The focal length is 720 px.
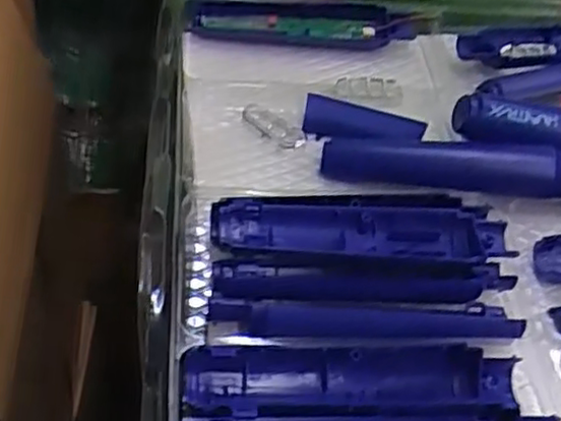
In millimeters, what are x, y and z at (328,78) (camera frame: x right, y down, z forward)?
(35, -96, 533)

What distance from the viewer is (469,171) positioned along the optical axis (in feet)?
1.48

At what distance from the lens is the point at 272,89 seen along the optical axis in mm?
506

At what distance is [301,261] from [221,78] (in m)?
0.17

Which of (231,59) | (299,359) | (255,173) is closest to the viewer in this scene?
(299,359)

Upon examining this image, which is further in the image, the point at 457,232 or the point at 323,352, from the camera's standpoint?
the point at 457,232

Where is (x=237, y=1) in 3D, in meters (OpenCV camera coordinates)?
(-0.033, -0.161, 0.560)

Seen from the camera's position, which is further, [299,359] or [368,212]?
[368,212]

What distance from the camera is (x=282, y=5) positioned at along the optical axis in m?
0.56

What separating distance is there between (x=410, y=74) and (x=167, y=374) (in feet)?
0.97

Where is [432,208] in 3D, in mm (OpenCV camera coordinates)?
(88, -1, 427)

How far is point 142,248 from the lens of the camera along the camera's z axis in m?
0.42

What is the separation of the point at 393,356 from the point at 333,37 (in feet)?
0.90

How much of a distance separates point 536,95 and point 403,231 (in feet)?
0.54

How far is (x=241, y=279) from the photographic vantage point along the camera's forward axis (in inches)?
15.26

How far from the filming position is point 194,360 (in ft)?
1.18

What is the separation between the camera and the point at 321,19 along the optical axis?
56.6 centimetres

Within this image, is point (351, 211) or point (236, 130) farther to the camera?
point (236, 130)

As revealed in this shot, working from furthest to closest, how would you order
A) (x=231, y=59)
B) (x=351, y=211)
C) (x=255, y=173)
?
(x=231, y=59) → (x=255, y=173) → (x=351, y=211)

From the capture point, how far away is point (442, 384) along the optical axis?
37.1 centimetres

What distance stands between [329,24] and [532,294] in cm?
25.5

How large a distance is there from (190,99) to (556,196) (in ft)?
0.79

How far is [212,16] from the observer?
21.72 inches
